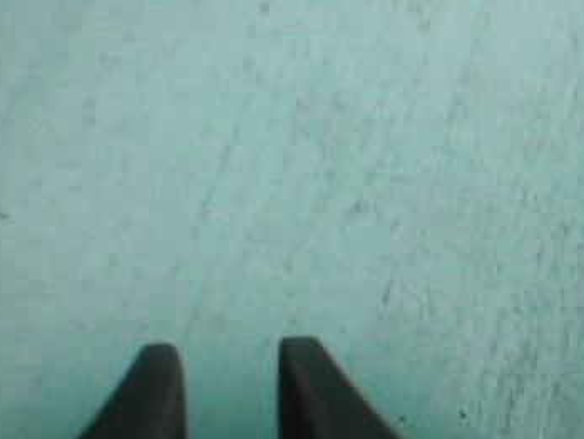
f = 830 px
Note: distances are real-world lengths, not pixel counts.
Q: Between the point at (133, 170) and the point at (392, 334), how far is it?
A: 11.6 cm.
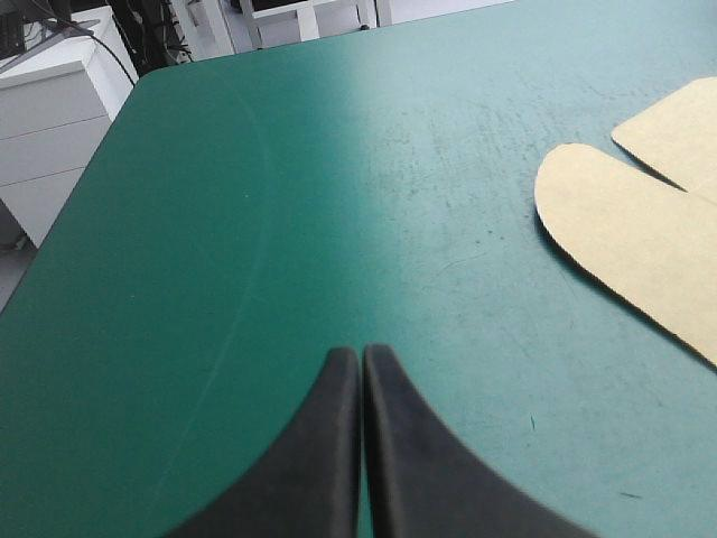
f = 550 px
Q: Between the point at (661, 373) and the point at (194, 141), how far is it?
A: 46.1 cm.
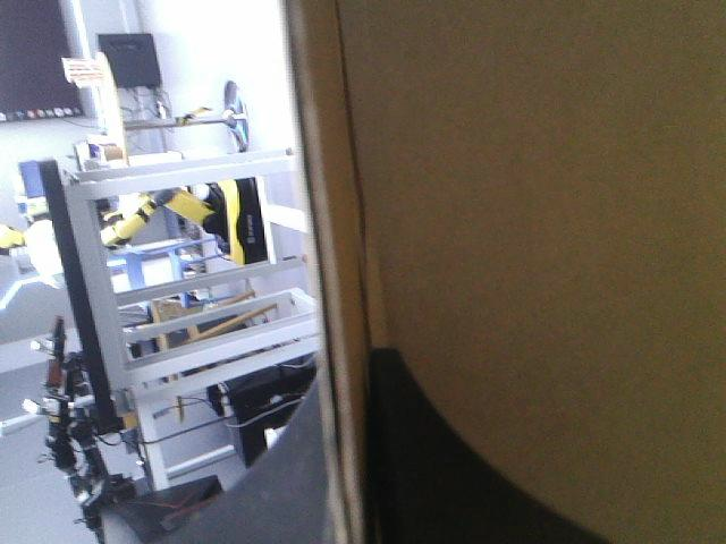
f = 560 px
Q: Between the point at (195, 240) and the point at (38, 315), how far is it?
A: 150.0 cm.
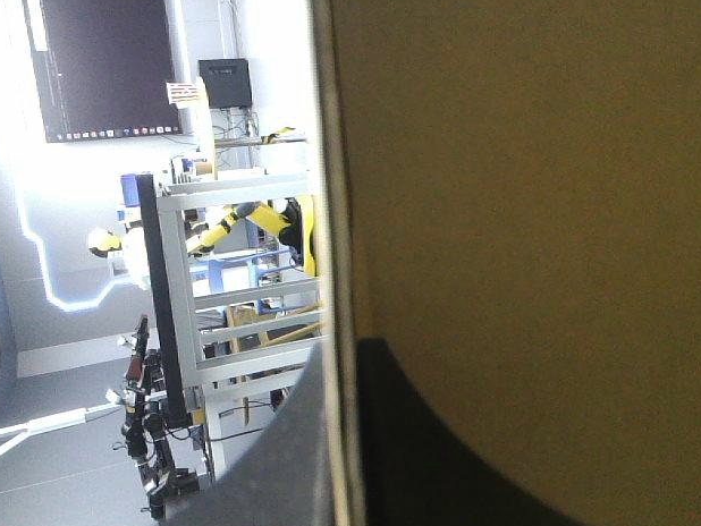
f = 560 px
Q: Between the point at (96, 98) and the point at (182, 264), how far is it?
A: 379.9 cm.
